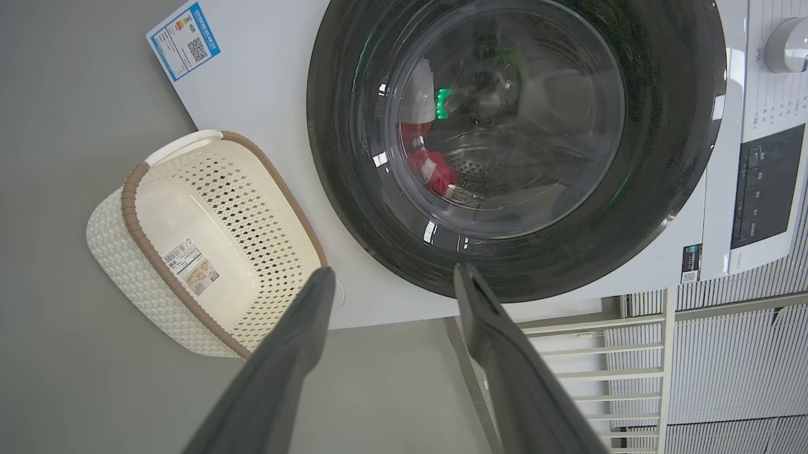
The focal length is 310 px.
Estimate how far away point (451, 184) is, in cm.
50.3
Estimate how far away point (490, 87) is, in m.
0.42
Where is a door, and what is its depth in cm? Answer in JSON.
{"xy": [663, 125], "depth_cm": 31.3}
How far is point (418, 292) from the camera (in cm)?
52.7
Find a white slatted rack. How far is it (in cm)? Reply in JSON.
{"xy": [632, 365], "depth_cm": 157.9}
